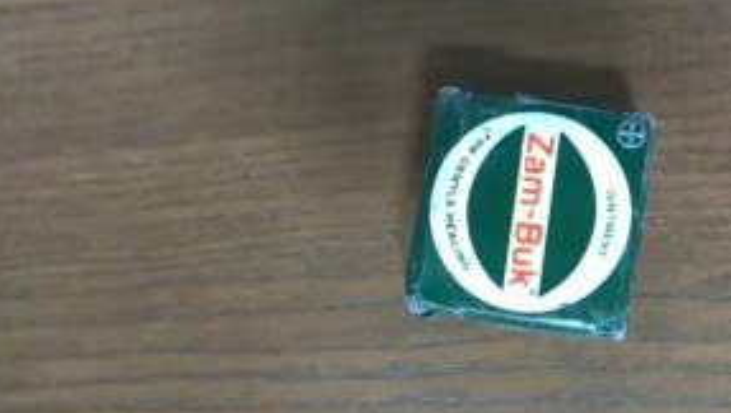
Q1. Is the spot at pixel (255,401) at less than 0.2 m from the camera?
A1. No

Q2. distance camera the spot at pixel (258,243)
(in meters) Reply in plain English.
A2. The spot at pixel (258,243) has a depth from the camera of 0.267 m.

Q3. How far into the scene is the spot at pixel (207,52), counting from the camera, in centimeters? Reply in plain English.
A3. From the viewpoint of this photo, the spot at pixel (207,52) is 27.7 cm away.

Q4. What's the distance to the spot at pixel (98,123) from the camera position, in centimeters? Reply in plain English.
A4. The depth of the spot at pixel (98,123) is 28.1 cm.

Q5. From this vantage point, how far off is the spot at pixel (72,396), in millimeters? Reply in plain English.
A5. Measured from the camera, the spot at pixel (72,396) is 271 mm away.

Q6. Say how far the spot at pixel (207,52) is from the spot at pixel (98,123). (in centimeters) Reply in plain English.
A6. The straight-line distance between the spot at pixel (207,52) and the spot at pixel (98,123) is 4.2 cm.

